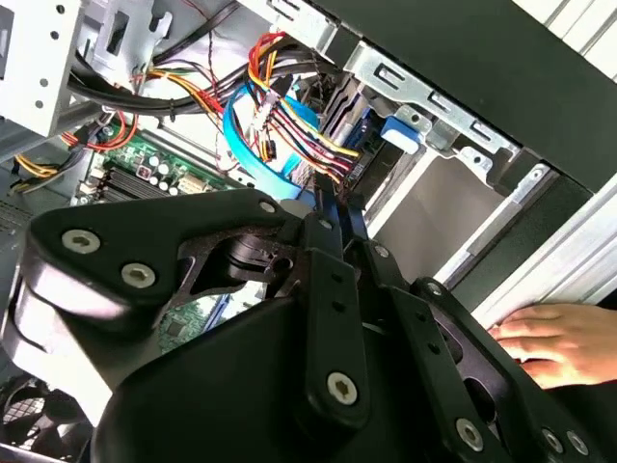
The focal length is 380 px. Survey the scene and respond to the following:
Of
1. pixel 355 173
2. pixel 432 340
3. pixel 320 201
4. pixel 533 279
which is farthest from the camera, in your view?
pixel 533 279

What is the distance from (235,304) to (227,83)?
0.23 m

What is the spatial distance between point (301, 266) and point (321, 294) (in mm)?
17

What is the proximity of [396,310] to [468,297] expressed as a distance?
0.12 meters

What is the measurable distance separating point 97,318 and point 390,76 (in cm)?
13.0

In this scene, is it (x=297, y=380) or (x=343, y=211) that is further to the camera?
(x=343, y=211)

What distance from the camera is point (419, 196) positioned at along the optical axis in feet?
0.99

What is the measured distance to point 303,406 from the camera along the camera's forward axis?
6.1 cm

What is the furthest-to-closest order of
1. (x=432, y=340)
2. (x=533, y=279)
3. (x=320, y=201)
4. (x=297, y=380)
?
(x=533, y=279) → (x=320, y=201) → (x=432, y=340) → (x=297, y=380)

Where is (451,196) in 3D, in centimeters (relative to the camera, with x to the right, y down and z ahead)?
(9.5, -2.2, 25.0)

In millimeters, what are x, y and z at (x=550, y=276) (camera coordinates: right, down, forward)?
(255, 49, 395)

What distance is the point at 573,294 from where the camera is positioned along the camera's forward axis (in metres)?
0.40

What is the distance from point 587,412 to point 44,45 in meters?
0.64

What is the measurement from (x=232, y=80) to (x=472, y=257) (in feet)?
0.60

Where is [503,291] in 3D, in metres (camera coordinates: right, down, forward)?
(0.211, 0.067, 0.407)

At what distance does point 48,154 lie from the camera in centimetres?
33.2

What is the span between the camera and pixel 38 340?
0.07 meters

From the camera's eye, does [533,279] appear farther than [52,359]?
Yes

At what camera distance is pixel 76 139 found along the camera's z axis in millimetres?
274

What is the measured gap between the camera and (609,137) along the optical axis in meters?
0.15

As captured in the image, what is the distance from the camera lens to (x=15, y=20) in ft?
0.47

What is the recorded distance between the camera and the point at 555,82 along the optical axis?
142 mm

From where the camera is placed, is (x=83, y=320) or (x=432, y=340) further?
(x=432, y=340)
